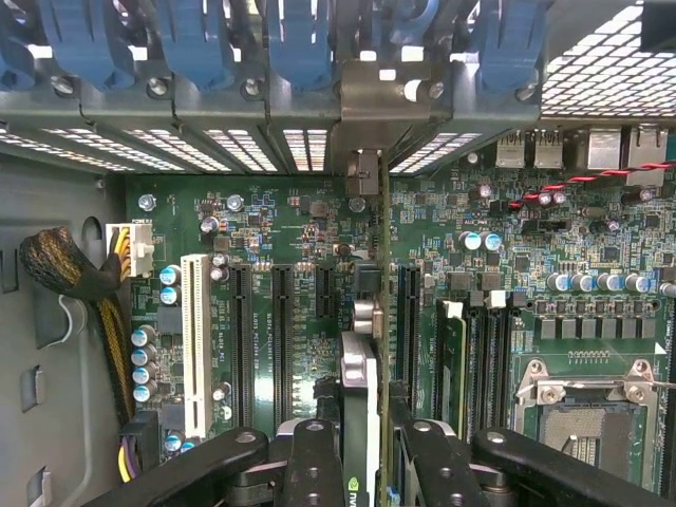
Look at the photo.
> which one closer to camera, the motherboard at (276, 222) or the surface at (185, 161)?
surface at (185, 161)
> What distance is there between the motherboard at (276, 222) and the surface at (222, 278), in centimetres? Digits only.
3.7
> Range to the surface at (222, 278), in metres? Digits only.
0.196
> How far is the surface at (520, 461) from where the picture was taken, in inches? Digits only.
3.5
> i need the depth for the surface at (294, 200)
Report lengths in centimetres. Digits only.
20.1
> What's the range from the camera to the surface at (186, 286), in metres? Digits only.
0.189
